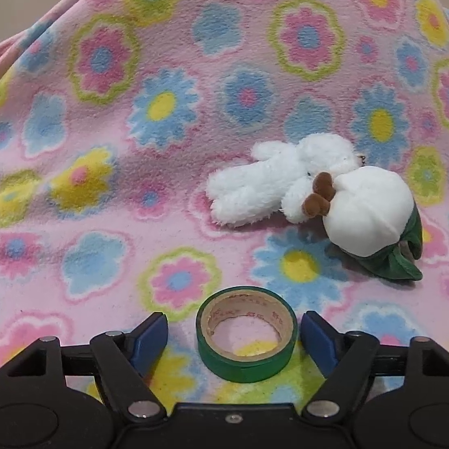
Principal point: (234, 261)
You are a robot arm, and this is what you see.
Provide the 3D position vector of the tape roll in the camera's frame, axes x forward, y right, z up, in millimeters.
(148, 11, -27)

